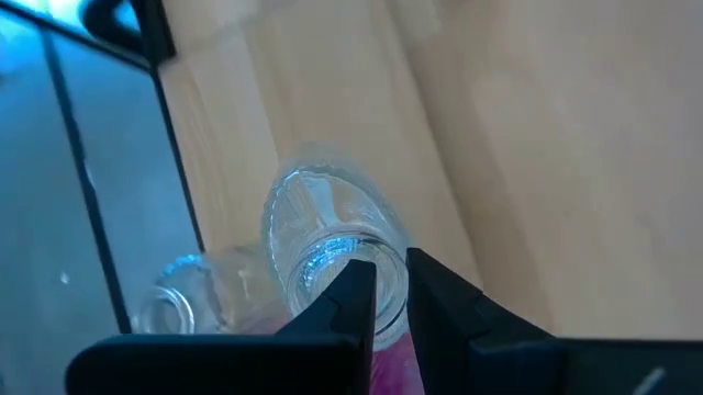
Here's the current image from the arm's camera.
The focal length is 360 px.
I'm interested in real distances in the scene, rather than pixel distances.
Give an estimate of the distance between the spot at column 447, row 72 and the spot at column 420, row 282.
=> 0.229 m
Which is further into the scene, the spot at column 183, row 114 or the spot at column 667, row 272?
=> the spot at column 183, row 114
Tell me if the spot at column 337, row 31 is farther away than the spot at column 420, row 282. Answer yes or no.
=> yes
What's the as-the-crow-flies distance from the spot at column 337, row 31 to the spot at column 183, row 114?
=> 0.143 m
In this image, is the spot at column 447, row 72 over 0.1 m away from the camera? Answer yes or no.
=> yes
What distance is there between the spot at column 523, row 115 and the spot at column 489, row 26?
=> 0.072 m
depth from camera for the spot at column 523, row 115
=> 0.255 m
